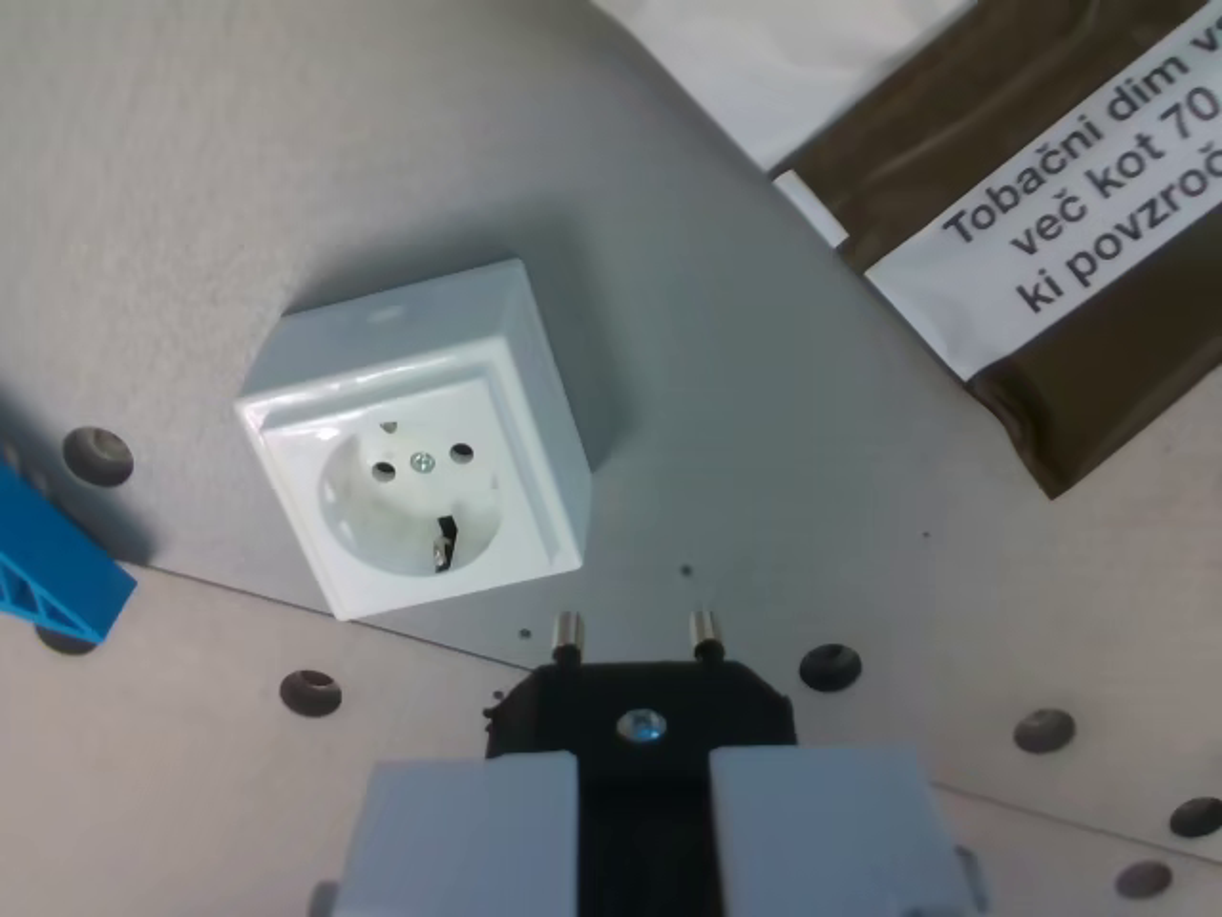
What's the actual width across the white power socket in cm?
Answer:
Roughly 7.2 centimetres.
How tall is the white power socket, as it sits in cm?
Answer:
Roughly 5.3 centimetres.
